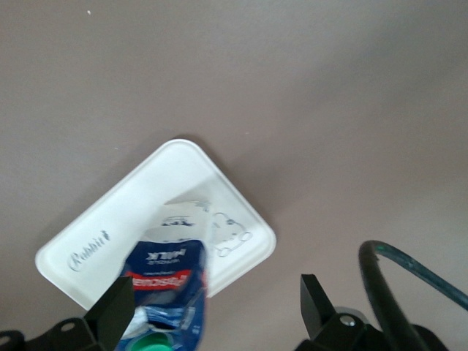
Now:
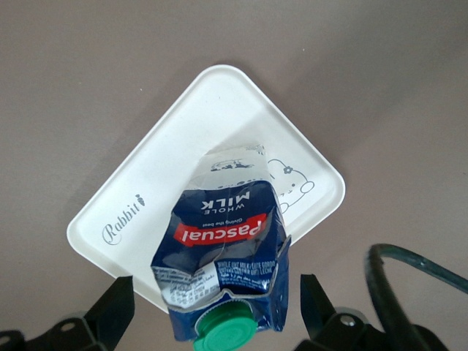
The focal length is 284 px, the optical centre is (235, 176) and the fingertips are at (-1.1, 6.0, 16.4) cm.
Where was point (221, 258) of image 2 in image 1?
[150, 302]
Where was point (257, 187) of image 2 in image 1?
[191, 245]
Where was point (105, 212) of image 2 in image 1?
[73, 243]
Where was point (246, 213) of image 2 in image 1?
[178, 267]
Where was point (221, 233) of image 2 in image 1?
[156, 282]
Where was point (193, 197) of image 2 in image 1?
[143, 247]
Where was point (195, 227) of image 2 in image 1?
[139, 274]
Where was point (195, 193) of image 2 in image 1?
[146, 244]
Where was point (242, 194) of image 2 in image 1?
[179, 251]
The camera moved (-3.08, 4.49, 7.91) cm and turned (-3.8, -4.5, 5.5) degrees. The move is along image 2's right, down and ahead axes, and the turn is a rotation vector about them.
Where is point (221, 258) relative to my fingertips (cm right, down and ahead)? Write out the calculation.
Match in image 1: (150, 302)
Lens distortion: small
With the camera's turn undone = (150, 302) rotated by (3.8, 4.5, -5.5) degrees = (187, 284)
Shift in x = 187 - 221 = -34 px
Pixels from centre = 187 - 235 = -48 px
Depth = (focal length * move right - pixels from centre * move ahead) / shift = (284 * (-3.08) - (-48) * 7.91) / (-34) = (-874.72 - (-379.68)) / (-34) = -495.04 / (-34) = 14.6 cm
Right of the camera = (x - centre x) * depth / focal length = (221 - 235) * 14.6 / 284 = -0.7 cm
Down from the camera = (y - centre y) * depth / focal length = (258 - 176) * 14.6 / 284 = 4.2 cm
From the fingertips = (right, down, depth) - fingertips = (-0.7, 4.2, 14.6) - (-1.1, 6.0, 16.4) = (0.4, -1.8, -1.8) cm
Would closing now pinch that exact spot? no
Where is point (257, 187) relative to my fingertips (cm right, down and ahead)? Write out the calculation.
Match in image 1: (191, 245)
Lens distortion: small
With the camera's turn undone = (191, 245) rotated by (3.8, 4.5, -5.5) degrees = (220, 228)
Shift in y = 228 - 187 = 41 px
Pixels from centre = 228 - 176 = 52 px
Depth = (focal length * move down - pixels from centre * move ahead) / shift = (284 * 4.49 - 52 * 7.91) / 41 = (1275.16 - 411.32) / 41 = 863.84 / 41 = 21.1 cm
Right of the camera = (x - centre x) * depth / focal length = (257 - 235) * 21.1 / 284 = 1.6 cm
Down from the camera = (y - centre y) * depth / focal length = (187 - 176) * 21.1 / 284 = 0.8 cm
From the fingertips = (right, down, depth) - fingertips = (1.6, 0.8, 21.1) - (-1.1, 6.0, 16.4) = (2.7, -5.2, 4.7) cm
Would closing now pinch that exact spot? no
